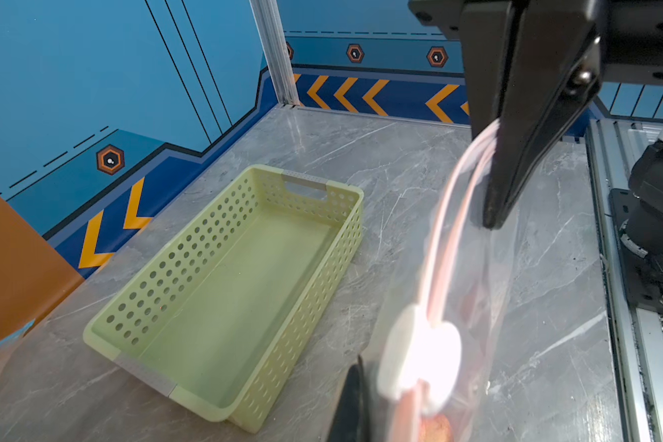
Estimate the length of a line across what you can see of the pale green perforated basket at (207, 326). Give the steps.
Physical size ≈ 30.2 cm
Edge pixels: (164, 394), (286, 171)
Size in the image = √((286 − 164)² + (394 − 171)²) = 254 px
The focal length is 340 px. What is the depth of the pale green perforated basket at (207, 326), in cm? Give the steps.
Depth = focal length × physical size ÷ size in the image = 340 × 30.2 ÷ 254 = 40.4 cm
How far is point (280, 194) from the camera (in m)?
0.550
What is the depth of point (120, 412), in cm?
37.4
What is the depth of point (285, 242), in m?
0.528
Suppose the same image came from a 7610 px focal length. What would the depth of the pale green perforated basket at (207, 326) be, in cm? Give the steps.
Depth = focal length × physical size ÷ size in the image = 7610 × 30.2 ÷ 254 = 904.8 cm
